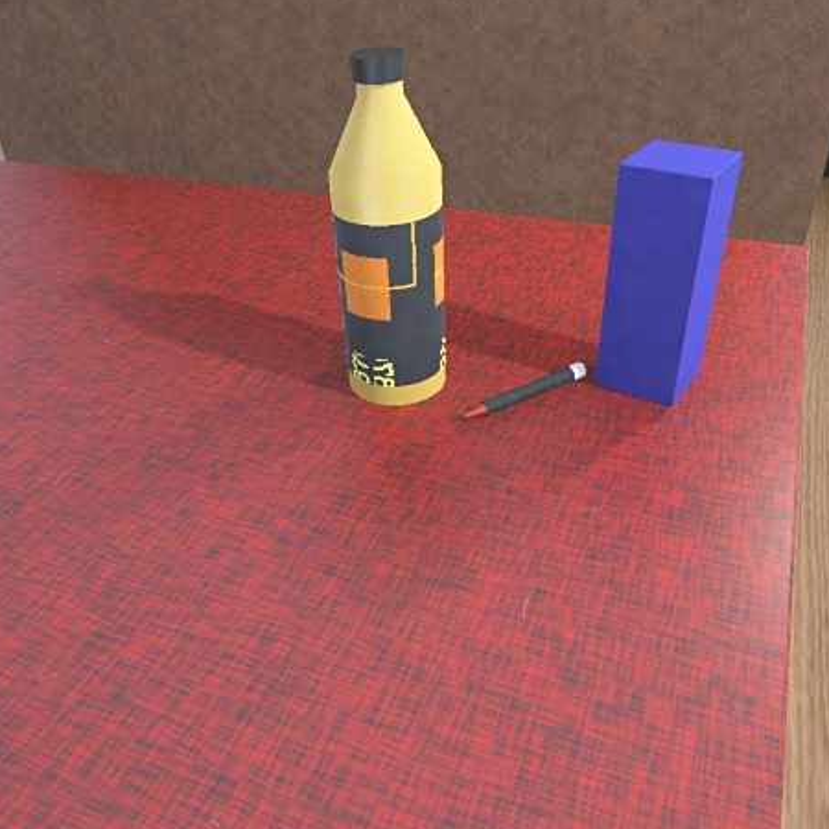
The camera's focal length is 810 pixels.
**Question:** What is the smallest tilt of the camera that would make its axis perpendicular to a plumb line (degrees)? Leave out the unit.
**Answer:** 35

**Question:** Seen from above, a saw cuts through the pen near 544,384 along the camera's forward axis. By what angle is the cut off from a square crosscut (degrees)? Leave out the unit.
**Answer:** 32

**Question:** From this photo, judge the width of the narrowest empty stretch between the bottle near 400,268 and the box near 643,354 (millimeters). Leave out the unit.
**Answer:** 102

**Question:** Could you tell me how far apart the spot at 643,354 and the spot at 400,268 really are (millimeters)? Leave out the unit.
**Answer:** 165

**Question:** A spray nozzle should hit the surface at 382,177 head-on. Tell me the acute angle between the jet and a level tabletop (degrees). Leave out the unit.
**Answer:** 26

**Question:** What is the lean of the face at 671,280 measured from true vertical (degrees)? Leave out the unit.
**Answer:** 0

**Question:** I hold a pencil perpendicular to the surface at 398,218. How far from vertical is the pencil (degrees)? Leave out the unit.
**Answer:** 90

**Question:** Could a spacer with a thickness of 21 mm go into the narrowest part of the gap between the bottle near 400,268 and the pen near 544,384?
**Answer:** Yes.

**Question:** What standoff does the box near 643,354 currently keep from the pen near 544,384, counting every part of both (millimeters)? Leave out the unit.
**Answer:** 8

